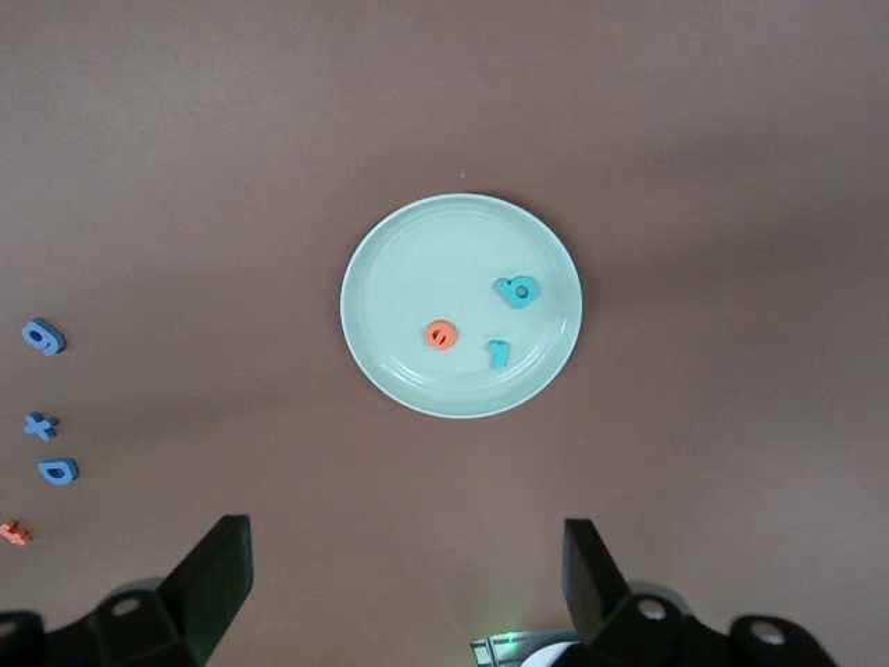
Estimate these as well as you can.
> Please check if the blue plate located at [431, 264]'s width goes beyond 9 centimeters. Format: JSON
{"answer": true}
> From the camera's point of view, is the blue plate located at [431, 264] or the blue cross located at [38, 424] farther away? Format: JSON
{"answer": "blue cross"}
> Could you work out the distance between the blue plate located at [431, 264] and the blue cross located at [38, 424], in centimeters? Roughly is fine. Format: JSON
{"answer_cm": 42}
